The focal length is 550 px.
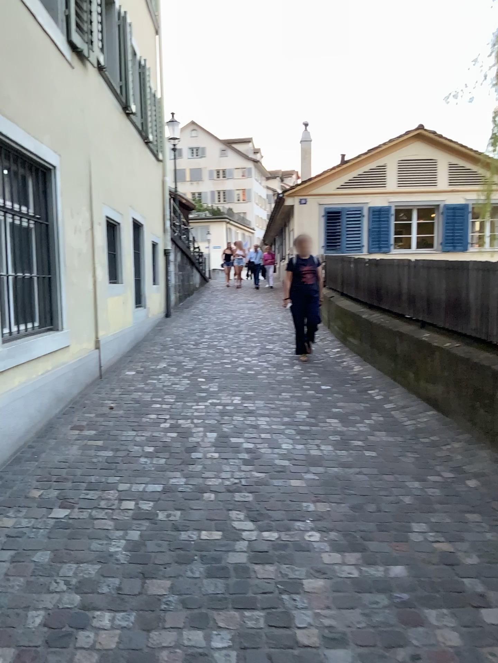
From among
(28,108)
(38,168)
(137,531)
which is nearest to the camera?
(137,531)

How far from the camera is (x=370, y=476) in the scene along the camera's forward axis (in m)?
3.44

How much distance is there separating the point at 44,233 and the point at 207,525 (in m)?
2.92

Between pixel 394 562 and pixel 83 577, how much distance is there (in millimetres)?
1362

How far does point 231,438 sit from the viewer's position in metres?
4.05

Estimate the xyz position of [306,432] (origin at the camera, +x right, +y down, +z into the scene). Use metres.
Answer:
(0.45, 0.83, 4.23)

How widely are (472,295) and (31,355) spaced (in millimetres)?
3386

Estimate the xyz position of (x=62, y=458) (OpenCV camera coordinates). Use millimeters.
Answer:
(-1187, 859, 3533)

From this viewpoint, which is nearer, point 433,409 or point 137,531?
point 137,531

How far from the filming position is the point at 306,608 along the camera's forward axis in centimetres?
217

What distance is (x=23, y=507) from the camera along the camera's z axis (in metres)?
2.88

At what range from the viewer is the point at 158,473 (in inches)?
132

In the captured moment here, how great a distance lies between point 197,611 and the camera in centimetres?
213

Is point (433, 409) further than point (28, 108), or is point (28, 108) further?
point (433, 409)

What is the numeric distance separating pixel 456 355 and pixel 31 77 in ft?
12.9

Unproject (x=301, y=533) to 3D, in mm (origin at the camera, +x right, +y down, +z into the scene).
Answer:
(261, 1031, 2719)

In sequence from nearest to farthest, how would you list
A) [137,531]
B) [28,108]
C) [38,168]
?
[137,531] → [28,108] → [38,168]

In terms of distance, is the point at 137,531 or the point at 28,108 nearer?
the point at 137,531

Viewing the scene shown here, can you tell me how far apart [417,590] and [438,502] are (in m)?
0.89

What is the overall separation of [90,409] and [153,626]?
274 cm

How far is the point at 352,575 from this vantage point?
94.1 inches

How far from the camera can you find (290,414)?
4672 millimetres

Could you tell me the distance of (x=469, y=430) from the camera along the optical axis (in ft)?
13.3
